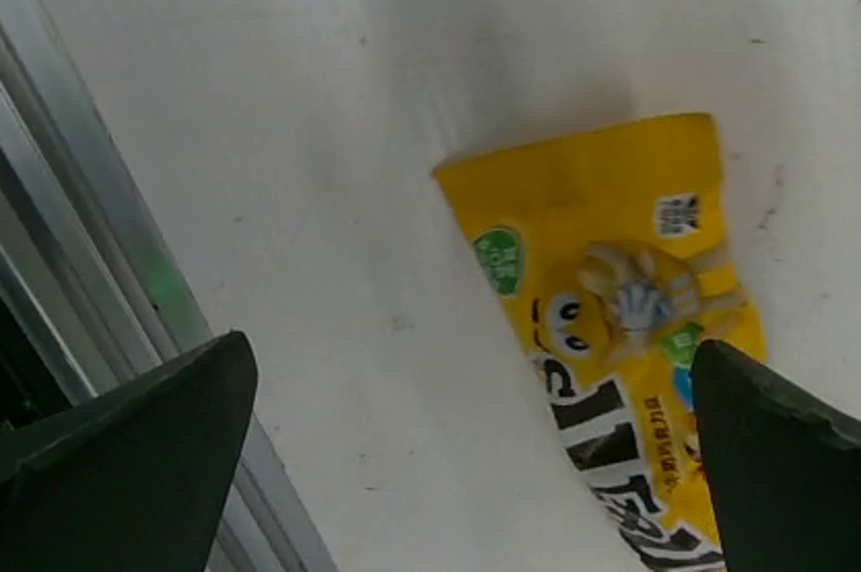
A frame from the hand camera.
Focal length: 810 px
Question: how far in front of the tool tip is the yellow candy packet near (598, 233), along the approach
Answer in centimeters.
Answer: 2.2 centimetres

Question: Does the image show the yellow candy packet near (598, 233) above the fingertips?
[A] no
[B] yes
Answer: [B]

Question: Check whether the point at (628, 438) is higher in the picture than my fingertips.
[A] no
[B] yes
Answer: [A]

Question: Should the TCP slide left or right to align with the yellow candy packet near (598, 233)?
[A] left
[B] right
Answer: [B]

